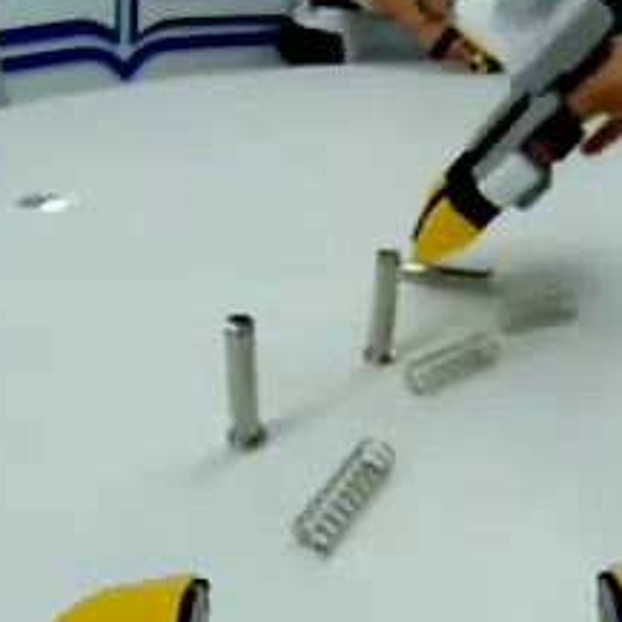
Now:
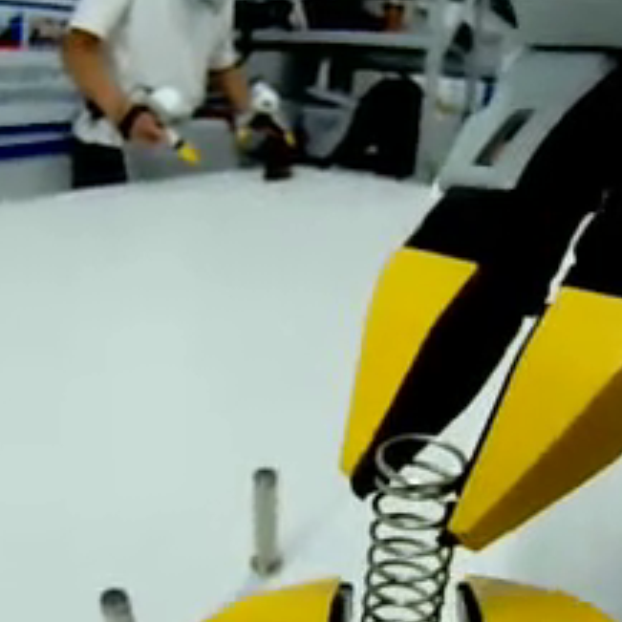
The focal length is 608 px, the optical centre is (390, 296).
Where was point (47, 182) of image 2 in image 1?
[261, 63]
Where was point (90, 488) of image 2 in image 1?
[341, 242]
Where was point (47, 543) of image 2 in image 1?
[305, 269]
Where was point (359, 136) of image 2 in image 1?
hidden
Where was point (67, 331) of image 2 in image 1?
[310, 153]
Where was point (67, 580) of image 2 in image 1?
[322, 291]
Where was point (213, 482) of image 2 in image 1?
hidden
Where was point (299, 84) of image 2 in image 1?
out of view
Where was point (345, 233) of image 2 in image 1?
hidden
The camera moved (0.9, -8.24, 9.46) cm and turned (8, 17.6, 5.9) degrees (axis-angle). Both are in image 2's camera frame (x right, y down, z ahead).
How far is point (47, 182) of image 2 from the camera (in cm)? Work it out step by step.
In image 1: (261, 63)
Lens distortion: too large to triangulate
Depth ≈ 231.1 cm
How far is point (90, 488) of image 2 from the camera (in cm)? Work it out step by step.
In image 1: (341, 242)
Lens distortion: too large to triangulate
Depth ≈ 31.4 cm
